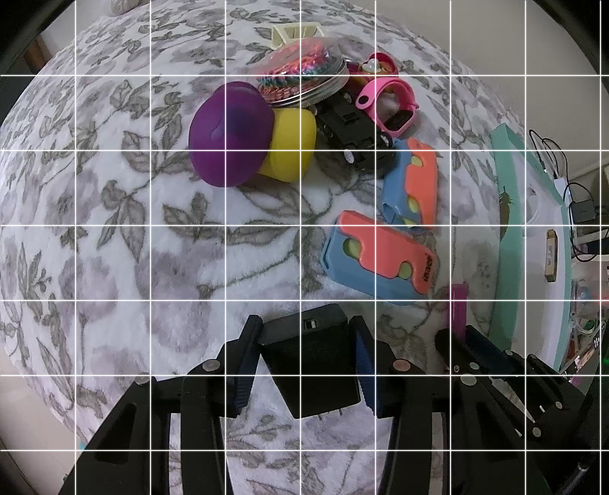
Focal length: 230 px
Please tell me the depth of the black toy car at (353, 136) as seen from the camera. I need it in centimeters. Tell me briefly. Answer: Roughly 13.3 cm from the viewpoint.
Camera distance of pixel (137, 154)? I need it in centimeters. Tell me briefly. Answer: About 12.8 cm.
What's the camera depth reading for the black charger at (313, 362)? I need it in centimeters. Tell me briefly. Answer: Around 10.0 cm.
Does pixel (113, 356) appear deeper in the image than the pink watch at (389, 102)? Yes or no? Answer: no
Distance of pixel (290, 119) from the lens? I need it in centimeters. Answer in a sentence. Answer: That's 10.3 cm.
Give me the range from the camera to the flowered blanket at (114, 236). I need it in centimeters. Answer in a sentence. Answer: I'd estimate 11.9 cm.
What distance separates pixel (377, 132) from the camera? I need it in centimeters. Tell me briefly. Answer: About 13.6 cm from the camera.
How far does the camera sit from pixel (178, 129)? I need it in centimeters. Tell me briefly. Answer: Approximately 13.6 cm.
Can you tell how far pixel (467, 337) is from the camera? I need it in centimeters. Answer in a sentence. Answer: I'd say 14.3 cm.
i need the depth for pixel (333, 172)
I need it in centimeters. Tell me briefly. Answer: Approximately 15.1 cm.
